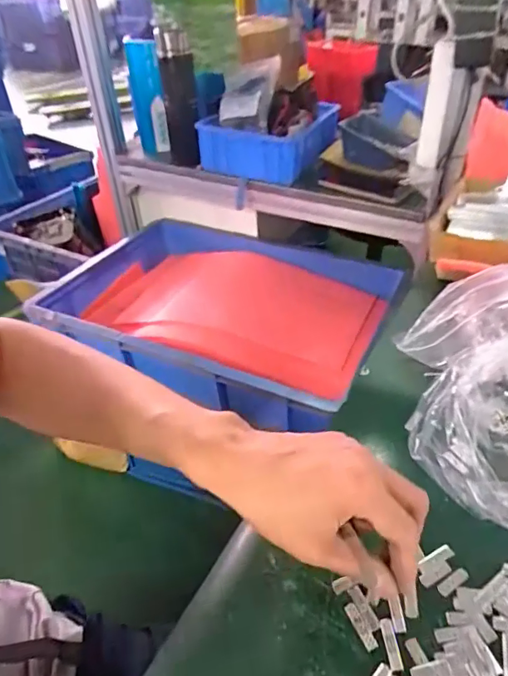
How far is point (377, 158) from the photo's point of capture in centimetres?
95.1

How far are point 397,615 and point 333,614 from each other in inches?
1.68

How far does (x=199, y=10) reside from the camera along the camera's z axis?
96.2 cm

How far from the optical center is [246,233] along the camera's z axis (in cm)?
106.4

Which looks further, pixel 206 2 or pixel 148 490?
pixel 148 490

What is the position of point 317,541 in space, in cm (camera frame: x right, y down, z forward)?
(3.8, 12.0, 27.4)

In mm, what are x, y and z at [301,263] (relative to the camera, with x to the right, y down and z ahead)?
(105, -158, 1038)

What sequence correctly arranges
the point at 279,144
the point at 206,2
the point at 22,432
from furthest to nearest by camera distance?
the point at 22,432, the point at 206,2, the point at 279,144

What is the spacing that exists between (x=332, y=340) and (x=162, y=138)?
588mm

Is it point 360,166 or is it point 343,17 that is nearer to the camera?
point 360,166

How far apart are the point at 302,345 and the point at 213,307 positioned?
199 millimetres

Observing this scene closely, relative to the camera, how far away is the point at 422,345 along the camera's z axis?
495mm

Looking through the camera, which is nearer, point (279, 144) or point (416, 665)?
point (416, 665)

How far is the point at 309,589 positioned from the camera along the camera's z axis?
1.080ft

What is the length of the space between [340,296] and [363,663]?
68.8 cm

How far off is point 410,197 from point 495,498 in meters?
0.643

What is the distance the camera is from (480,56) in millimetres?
619

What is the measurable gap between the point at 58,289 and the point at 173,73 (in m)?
0.445

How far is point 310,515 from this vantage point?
0.873 ft

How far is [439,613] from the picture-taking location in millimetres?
306

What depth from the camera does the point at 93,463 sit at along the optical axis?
1234 mm

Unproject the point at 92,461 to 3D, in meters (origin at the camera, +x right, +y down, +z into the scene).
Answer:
(-0.402, 0.315, 1.237)

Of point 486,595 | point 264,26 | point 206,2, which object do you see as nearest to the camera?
point 486,595
